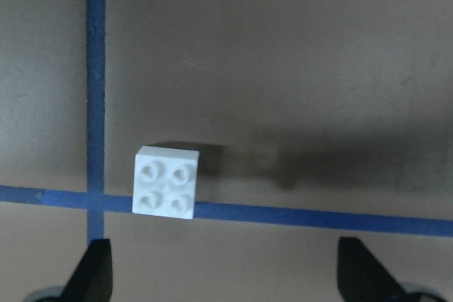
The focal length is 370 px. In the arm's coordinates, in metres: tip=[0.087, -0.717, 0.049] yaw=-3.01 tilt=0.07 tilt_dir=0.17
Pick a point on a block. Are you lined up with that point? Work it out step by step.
Block: at (166, 171)
Going straight down, the gripper lands at: (226, 202)
Error right in the picture ≈ -0.031 m
Error up in the picture ≈ 0.024 m
Picture right, in the arm's axes = (cos(yaw), sin(yaw)) = (cos(-3.01), sin(-3.01)) = (-0.991, -0.131)
Picture up, in the arm's axes = (-sin(yaw), cos(yaw)) = (0.131, -0.991)
Move = error right × picture right + error up × picture up = -0.031 × (-0.991, -0.131) + 0.024 × (0.131, -0.991) = (0.034, -0.020) m
New position = tip + move = (0.087, -0.717) + (0.034, -0.020) = (0.121, -0.737) m
Length of the move = √(0.034² + (-0.020)²) = 0.039 m
Lined up (within 0.02 m)? 0.039 ≥ 0.02, so no
